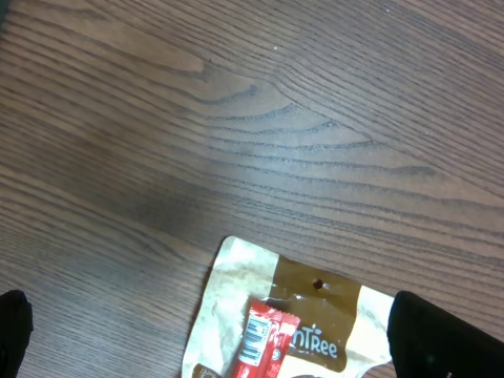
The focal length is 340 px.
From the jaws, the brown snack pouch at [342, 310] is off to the right as seen in the photo.
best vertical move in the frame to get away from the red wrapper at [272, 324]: up
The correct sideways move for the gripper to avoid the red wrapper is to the left.
